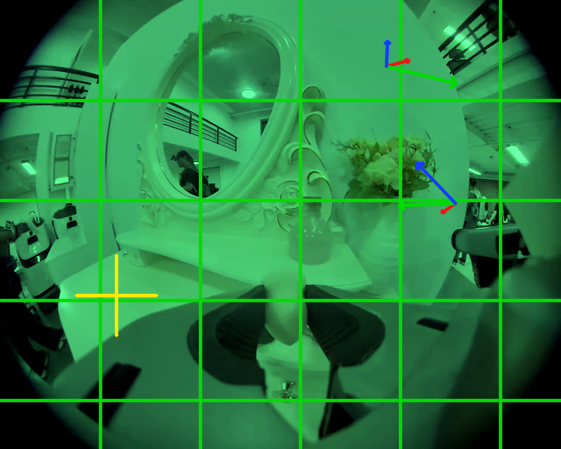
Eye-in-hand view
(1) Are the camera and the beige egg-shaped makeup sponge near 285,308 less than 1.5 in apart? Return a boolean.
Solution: false
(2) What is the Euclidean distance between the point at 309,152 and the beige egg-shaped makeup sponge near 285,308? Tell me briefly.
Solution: About 9.8 in apart.
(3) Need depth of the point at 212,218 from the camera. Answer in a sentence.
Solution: I'd estimate 12.2 in.
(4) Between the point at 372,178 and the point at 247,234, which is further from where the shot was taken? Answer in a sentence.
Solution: I think the point at 247,234.
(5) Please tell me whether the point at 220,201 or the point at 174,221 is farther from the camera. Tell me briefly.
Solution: Farther: the point at 174,221
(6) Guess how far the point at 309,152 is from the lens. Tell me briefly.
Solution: Somewhere near 9.0 in.
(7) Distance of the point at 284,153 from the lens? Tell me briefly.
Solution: Roughly 9.3 in.
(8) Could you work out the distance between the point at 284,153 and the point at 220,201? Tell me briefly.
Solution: Looks like 6.8 in.
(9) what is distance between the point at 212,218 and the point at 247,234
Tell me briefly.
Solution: Straight line: 3.9 in.
